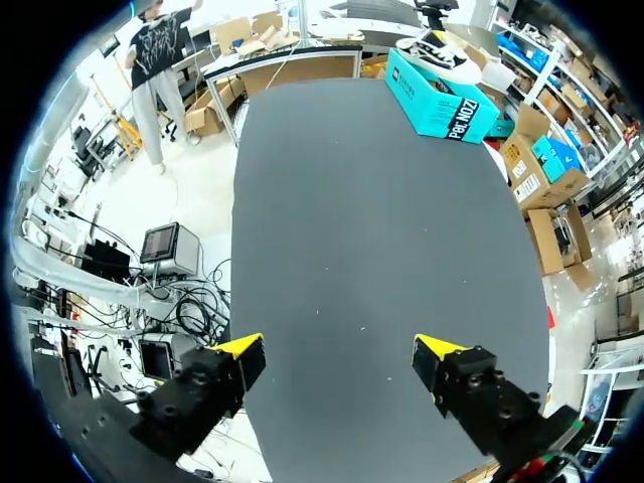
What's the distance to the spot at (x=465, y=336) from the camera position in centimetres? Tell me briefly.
Roughly 31.0cm from the viewpoint.
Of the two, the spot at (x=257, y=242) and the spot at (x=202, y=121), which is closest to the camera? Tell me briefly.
The spot at (x=257, y=242) sits closer.
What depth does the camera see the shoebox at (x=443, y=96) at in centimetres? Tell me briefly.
Close to 32.0cm.
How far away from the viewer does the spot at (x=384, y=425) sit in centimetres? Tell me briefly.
I'd say 26.4cm.
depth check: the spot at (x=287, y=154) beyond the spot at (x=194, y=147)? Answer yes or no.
no
